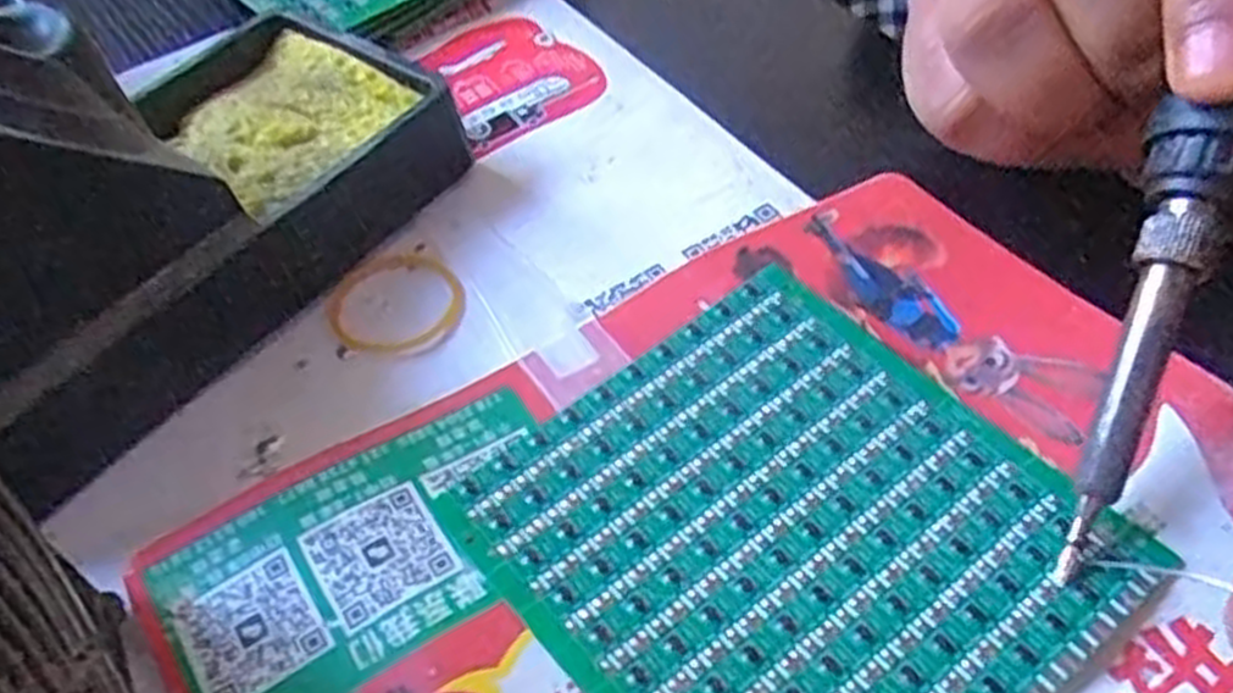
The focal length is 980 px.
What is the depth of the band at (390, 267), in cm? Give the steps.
Edge pixels: (325, 302), (465, 302)
True span ~ 3.3 cm
Apparent span = 465 - 325 = 140 px
Depth = focal length * true span / apparent span = 980 * 3.3 / 140 = 23.1 cm
